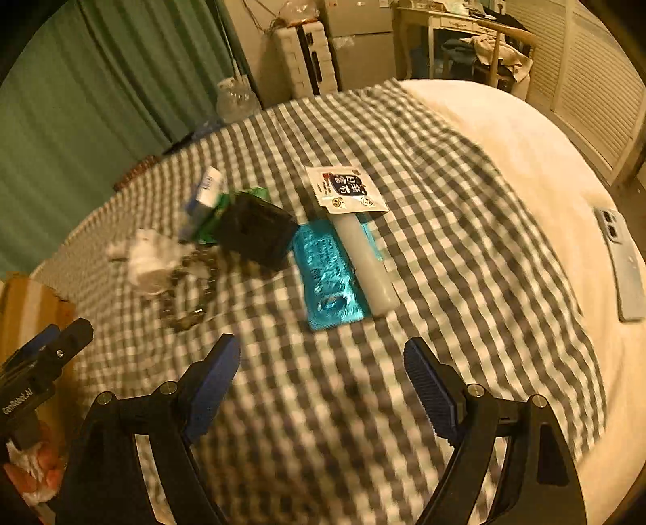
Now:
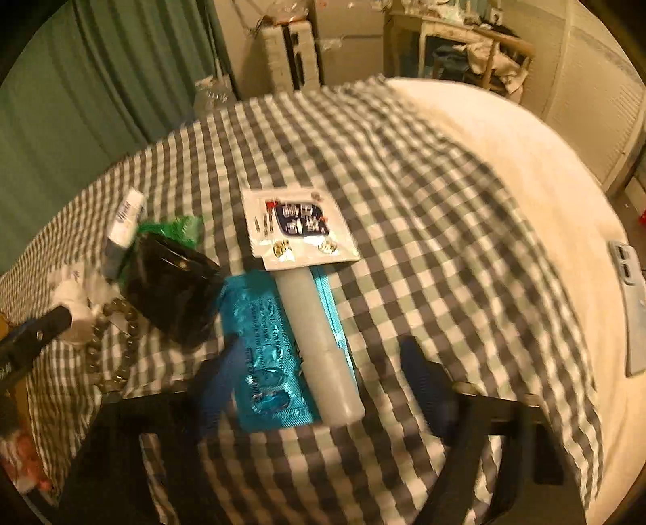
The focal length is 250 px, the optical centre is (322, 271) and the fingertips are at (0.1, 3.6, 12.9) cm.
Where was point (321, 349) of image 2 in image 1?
[368, 262]
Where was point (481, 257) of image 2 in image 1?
[473, 209]
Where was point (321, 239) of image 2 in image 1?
[362, 197]
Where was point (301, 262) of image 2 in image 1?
[351, 210]
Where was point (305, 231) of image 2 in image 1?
[351, 192]
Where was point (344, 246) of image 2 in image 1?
[378, 202]
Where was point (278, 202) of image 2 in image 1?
[331, 175]
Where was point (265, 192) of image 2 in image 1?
[320, 168]
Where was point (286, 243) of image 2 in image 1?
[340, 199]
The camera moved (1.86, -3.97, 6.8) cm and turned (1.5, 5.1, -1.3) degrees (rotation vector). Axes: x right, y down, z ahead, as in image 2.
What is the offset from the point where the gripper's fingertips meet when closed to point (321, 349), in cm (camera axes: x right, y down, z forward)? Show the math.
Match in image 1: (368, 262)
Lens distortion: small
Corrected for the turn = (368, 262) rotated by (-1.5, -5.1, 1.3) degrees = (345, 269)
Disparity in y = 269 - 349 = -80 px
Pixels from centre = 269 - 271 = -2 px
Depth = (focal length × move down - pixels from centre × move ahead) / disparity = (250 × (-3.97) - (-2) × 6.8) / (-80) = (-992.5 - (-13.6)) / (-80) = -978.9 / (-80) = 12.2 cm
Right of the camera ≈ 0.0 cm
Down from the camera ≈ 4.0 cm
Offset = (right, down, depth) - fingertips = (0.0, 4.0, 12.2) - (0.1, 3.6, 12.9) = (-0.1, 0.4, -0.7) cm
Between the fingers? yes
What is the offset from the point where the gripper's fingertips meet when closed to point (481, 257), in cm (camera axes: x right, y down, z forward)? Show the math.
Match in image 1: (473, 209)
Lens distortion: too large to triangulate
Estimated depth ≈ 14.2 cm
Right of the camera ≈ 10.6 cm
Down from the camera ≈ -0.9 cm
Offset = (right, down, depth) - fingertips = (10.6, -0.9, 14.2) - (0.1, 3.6, 12.9) = (10.5, -4.5, 1.3) cm
Between the fingers? no
